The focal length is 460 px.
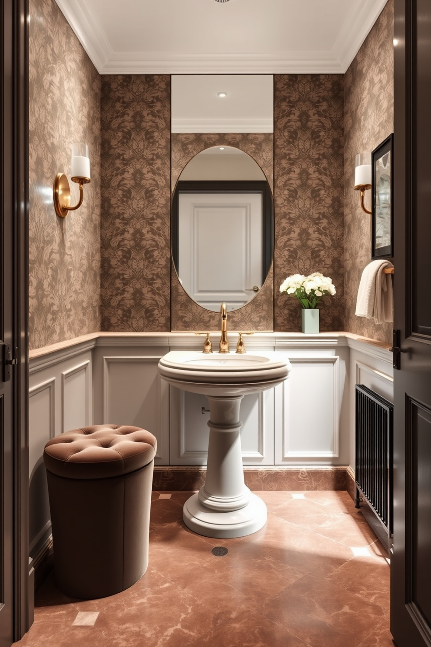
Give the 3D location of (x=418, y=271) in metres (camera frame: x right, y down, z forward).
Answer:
(0.59, -0.15, 1.35)

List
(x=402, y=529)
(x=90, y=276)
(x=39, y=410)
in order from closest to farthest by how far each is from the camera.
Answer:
(x=402, y=529) < (x=39, y=410) < (x=90, y=276)

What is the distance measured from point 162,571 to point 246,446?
0.97 metres

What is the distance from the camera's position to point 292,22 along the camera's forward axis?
94.9 inches

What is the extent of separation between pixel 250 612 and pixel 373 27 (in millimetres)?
2688

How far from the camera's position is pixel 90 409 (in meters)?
2.59

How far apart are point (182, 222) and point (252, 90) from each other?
2.96 feet

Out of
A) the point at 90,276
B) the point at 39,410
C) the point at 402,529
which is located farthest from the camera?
the point at 90,276

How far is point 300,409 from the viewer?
8.88 feet

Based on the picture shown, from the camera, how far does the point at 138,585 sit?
5.89ft

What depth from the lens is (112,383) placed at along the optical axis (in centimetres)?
270

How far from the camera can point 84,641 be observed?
1500 mm

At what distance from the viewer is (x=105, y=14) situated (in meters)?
2.35

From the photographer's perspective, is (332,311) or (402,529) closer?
(402,529)

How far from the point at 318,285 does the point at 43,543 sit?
6.07 feet

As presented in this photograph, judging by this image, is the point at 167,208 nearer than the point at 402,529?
No

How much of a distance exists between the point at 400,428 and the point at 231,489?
1.07 m

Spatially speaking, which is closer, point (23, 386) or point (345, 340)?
point (23, 386)

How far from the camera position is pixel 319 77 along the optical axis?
9.17 feet

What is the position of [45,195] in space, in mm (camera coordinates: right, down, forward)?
(-722, -545, 1964)

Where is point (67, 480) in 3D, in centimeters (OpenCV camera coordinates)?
(-53, 57, 166)

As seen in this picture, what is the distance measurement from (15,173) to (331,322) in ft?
6.61

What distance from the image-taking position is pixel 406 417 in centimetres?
141
